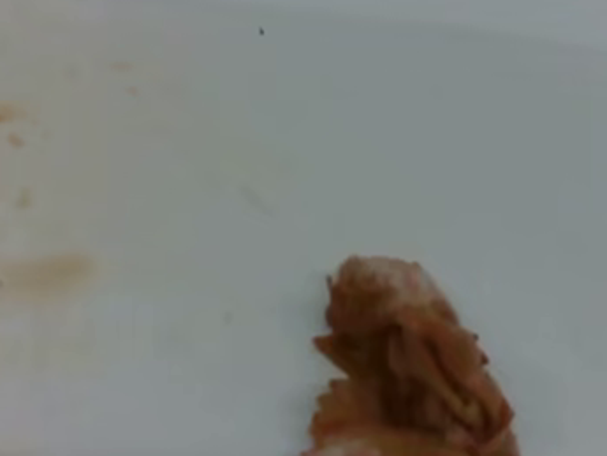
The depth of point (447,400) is 12.5 inches.
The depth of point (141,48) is 21.4 inches.
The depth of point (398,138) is 19.6 inches.
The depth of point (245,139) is 19.0 inches.
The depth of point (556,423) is 13.9 inches.
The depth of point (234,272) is 15.9 inches.
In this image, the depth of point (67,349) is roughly 14.1 inches.
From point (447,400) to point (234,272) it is 4.5 inches.
